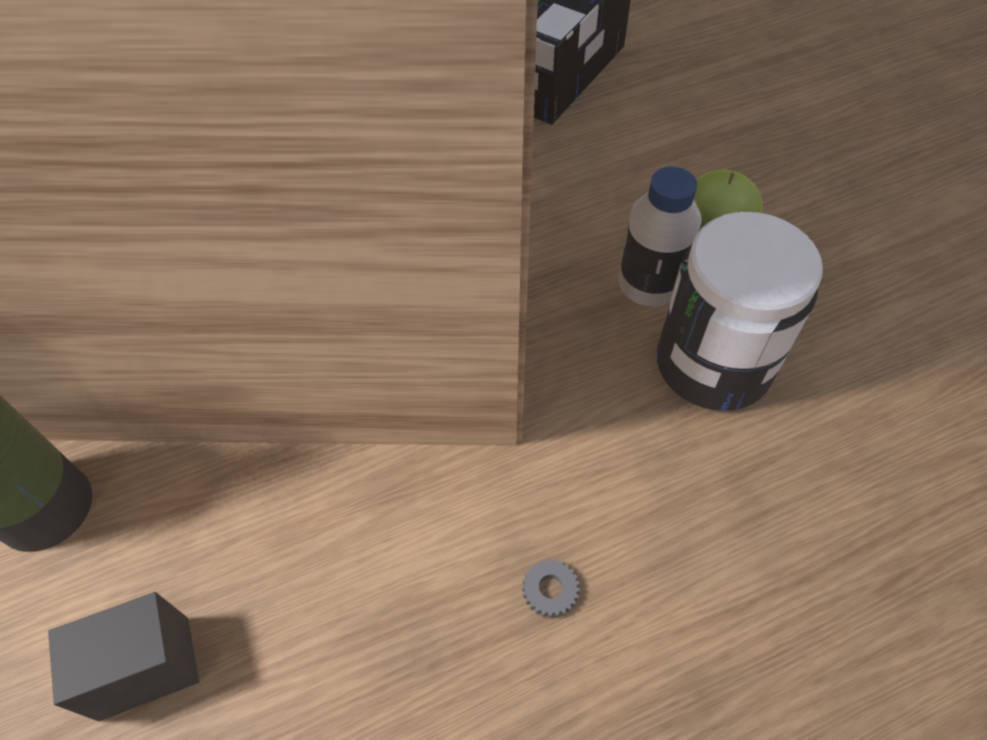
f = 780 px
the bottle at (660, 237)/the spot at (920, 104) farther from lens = spot at (920, 104)
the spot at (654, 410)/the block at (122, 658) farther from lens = spot at (654, 410)
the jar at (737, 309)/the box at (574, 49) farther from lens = box
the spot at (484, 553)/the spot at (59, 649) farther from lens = spot at (484, 553)
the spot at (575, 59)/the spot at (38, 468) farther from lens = spot at (575, 59)
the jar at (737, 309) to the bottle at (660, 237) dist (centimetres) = 10.0
